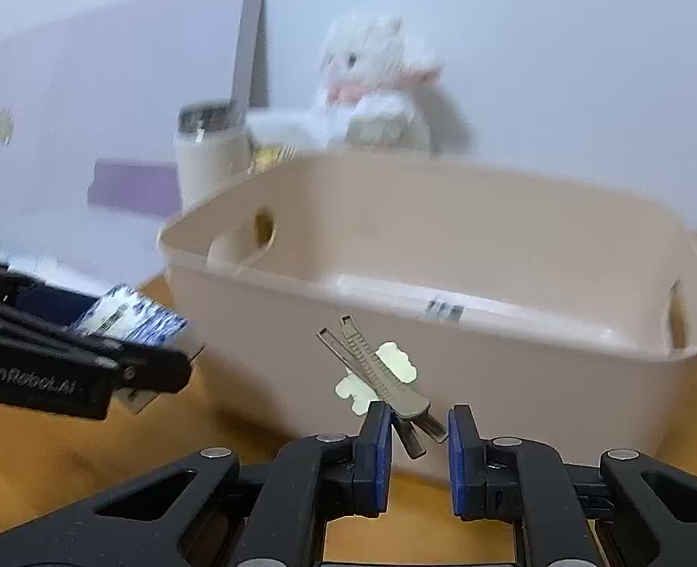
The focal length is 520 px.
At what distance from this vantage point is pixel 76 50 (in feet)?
2.796

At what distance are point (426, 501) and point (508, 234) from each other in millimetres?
207

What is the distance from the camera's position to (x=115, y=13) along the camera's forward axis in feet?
2.576

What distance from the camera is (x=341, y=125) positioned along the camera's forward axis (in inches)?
21.31

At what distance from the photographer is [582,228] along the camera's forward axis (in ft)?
1.149

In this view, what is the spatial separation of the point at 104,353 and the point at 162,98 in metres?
0.710

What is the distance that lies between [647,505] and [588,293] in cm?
32.9

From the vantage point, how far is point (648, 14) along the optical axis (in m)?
0.476

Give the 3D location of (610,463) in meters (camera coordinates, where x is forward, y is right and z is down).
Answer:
(0.082, 0.046, 0.032)

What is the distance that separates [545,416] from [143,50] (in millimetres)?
833

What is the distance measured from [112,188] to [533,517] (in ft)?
3.156

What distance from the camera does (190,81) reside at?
0.738 m

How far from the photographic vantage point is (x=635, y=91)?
526mm

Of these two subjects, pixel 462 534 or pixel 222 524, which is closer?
pixel 222 524

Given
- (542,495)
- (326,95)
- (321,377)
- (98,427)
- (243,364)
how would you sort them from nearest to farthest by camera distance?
1. (542,495)
2. (321,377)
3. (243,364)
4. (98,427)
5. (326,95)

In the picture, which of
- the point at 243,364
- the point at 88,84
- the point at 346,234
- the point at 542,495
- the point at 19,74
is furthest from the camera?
the point at 19,74

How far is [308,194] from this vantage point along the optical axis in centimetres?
42.1

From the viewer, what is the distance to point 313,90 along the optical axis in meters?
0.739

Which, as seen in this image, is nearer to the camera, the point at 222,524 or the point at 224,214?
the point at 222,524

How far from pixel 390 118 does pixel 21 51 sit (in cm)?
93.9

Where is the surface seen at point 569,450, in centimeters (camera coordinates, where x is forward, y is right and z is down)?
(20.9, 9.5, 7.3)

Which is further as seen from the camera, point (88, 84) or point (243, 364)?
point (88, 84)

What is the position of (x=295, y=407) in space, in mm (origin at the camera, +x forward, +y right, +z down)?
(275, -29, 65)
